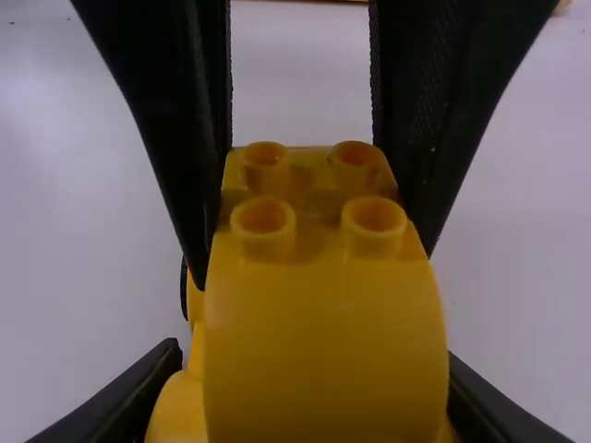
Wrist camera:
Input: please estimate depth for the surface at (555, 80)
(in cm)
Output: 23.9 centimeters
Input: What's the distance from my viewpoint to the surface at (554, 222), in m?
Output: 0.147 meters
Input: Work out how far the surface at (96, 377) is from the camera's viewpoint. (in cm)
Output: 9.9 centimeters
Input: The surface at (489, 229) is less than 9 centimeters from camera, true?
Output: no
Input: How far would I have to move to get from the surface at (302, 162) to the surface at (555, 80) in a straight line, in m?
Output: 0.254 meters
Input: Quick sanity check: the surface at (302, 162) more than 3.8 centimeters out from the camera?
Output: yes
